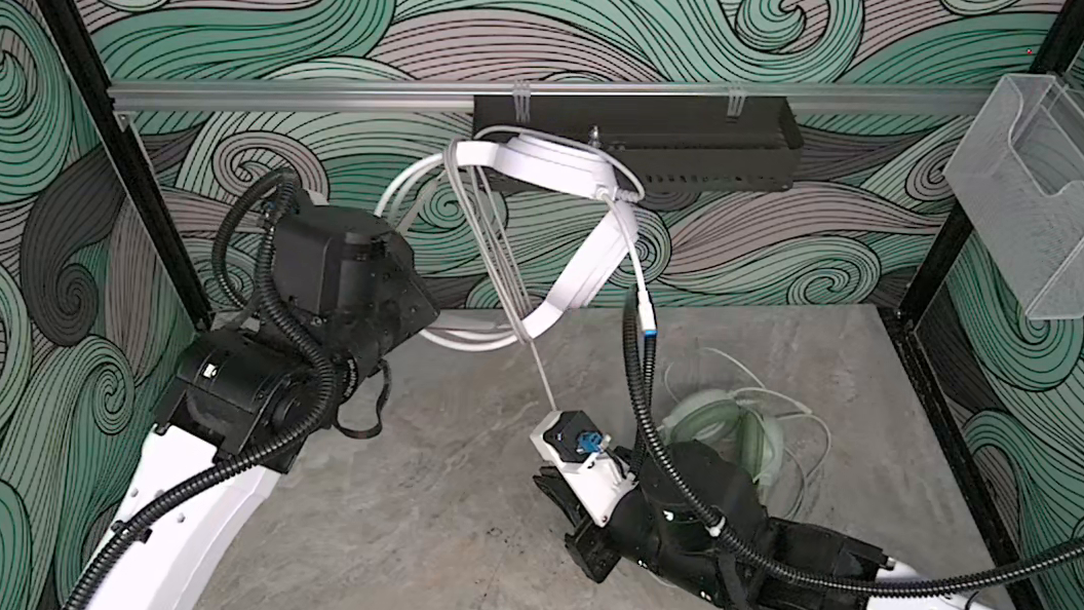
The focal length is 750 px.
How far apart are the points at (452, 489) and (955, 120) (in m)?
0.86
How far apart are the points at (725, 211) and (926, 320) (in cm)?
42.5
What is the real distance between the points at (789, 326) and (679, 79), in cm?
47.3
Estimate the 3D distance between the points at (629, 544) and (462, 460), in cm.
51.4
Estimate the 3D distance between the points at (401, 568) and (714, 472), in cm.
56.8
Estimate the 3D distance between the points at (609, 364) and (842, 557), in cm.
70.4
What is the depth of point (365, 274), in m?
0.47
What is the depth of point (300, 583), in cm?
93.9
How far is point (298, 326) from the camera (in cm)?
46.0
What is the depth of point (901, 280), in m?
1.26
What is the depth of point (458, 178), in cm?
59.7
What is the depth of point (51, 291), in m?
0.90
